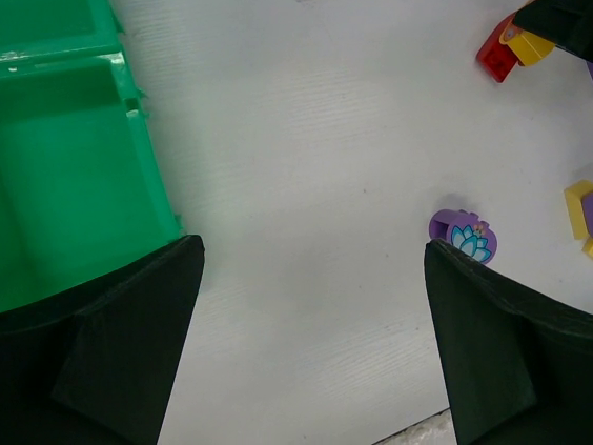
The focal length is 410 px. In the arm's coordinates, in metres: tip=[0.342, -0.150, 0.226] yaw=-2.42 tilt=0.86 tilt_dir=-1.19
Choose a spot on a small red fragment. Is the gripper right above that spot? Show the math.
Small red fragment: at (496, 56)
Where the gripper would land: (231, 198)
Error right in the image ~ 0.240 m
Error up in the image ~ 0.129 m
Image right, in the arm's axes = (cos(yaw), sin(yaw)) = (cos(-2.42), sin(-2.42)) = (-0.751, -0.661)
Image up, in the arm's axes = (-sin(yaw), cos(yaw)) = (0.661, -0.751)
Move = error right * image right + error up * image up = 0.240 * (-0.751, -0.661) + 0.129 * (0.661, -0.751) = (-0.095, -0.256) m
Goal = tip + move = (0.342, -0.150) + (-0.095, -0.256) = (0.247, -0.406) m
Length of the move = sqrt((-0.095)**2 + (-0.256)**2) = 0.273 m
Lined up (within 0.02 m)? 0.273 >= 0.02, so no
